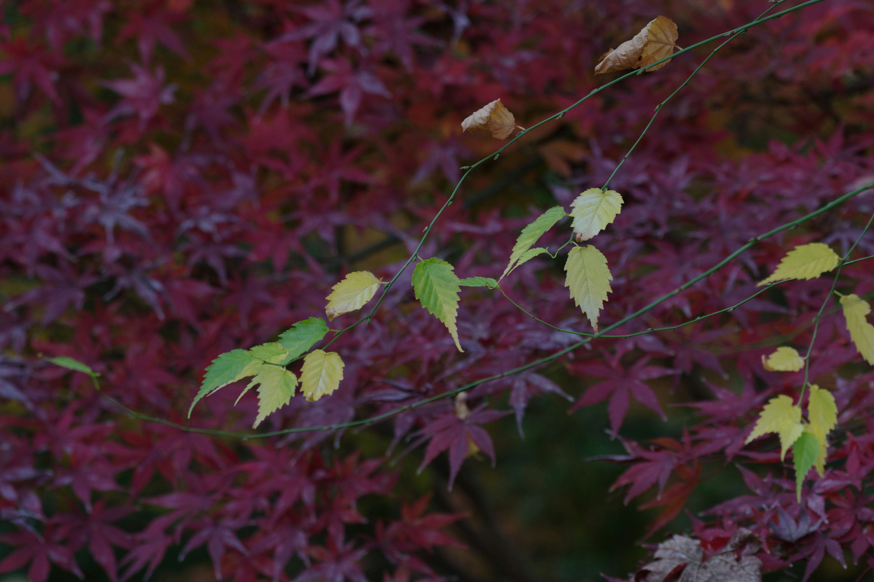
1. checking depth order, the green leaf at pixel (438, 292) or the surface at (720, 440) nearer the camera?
The green leaf at pixel (438, 292).
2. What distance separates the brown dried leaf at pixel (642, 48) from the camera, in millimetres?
Its depth is about 429 millimetres.
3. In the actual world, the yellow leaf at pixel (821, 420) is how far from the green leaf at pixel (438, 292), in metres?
Looks like 0.187 metres.
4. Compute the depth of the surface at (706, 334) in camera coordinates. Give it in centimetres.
I'd say 61.2 centimetres.
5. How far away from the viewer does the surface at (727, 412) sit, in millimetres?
576 millimetres from the camera.
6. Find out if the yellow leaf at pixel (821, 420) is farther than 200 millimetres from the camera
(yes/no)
Yes.
